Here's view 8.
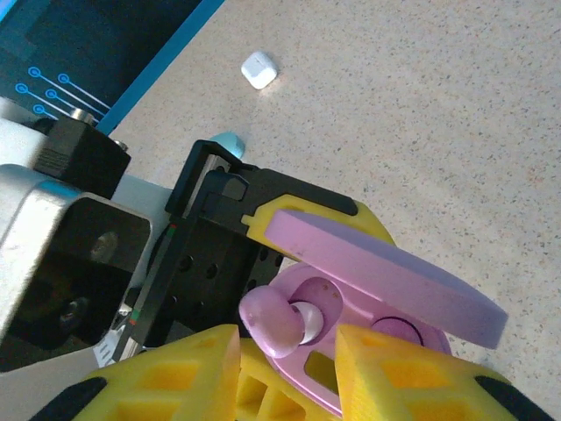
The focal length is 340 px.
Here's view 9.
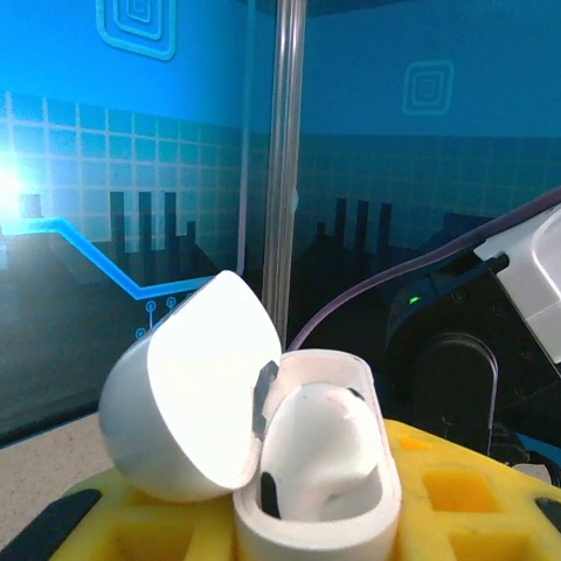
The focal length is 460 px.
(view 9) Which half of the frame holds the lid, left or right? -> Left.
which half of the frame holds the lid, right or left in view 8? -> Right.
